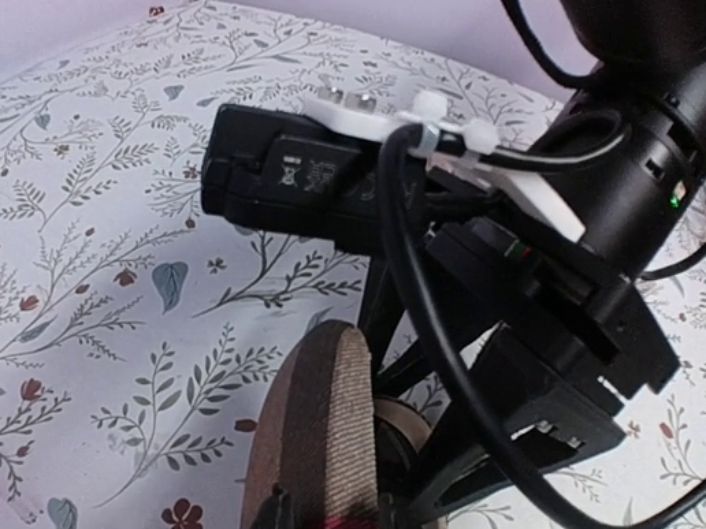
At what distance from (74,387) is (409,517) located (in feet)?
0.547

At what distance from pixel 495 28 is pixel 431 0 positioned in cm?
8.8

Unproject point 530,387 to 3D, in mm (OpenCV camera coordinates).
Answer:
(42, 29, 103)

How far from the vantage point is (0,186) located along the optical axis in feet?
0.851

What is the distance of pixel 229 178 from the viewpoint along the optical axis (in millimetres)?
91

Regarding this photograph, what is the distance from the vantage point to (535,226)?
0.395 feet

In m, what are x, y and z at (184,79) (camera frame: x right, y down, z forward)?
(-0.155, -0.172, 0.390)

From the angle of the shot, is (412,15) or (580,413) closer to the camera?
(580,413)

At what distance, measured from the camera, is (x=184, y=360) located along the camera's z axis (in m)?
0.198

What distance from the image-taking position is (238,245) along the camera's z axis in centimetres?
25.3

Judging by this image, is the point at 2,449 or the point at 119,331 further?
the point at 119,331

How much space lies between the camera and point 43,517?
13.5 cm

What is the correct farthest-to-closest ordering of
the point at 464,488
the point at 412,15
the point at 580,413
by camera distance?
the point at 412,15 > the point at 464,488 > the point at 580,413

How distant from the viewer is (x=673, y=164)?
0.118m

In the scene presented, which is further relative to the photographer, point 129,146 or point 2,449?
point 129,146

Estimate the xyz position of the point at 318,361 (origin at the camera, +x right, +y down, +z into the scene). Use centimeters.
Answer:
(-0.9, 2.6, 12.3)

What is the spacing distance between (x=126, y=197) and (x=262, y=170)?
216 mm

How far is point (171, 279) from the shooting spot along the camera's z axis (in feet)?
0.752

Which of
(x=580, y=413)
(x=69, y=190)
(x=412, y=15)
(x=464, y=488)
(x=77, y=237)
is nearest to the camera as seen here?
(x=580, y=413)

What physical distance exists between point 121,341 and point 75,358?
0.079 ft

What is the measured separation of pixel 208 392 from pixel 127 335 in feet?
0.168

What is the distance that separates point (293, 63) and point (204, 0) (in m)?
0.286

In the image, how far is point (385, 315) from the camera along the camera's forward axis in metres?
0.173
